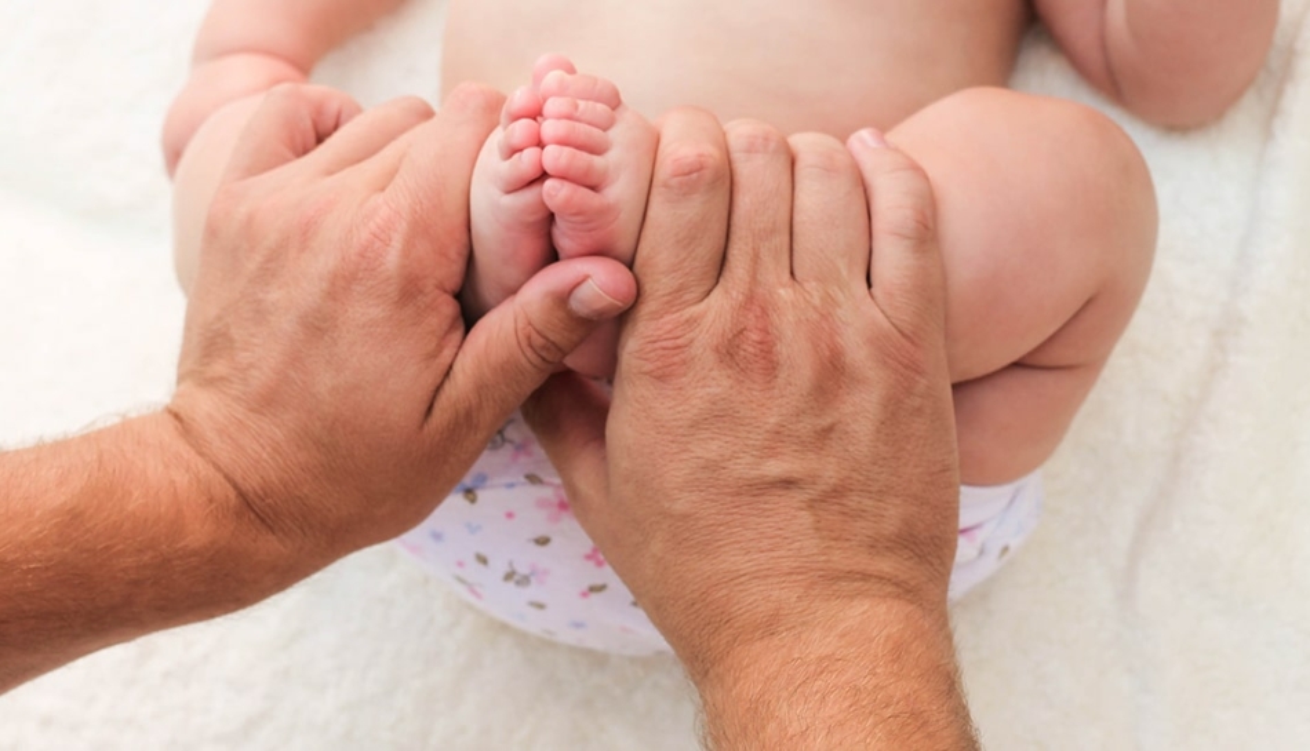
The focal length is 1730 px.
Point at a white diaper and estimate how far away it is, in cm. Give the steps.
Pixel: (575, 580)
Endpoints: (404, 547), (1033, 525)
Span in pixels = √((1033 − 404)² + (547 − 525)²) = 629 px
Physical span ≈ 18.5 cm
Distance from the camera = focal length × physical span ÷ span in pixels = 1730 × 18.5 ÷ 629 = 50.9 cm
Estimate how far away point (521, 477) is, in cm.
48.2
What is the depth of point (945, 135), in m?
0.46
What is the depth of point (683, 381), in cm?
42.0
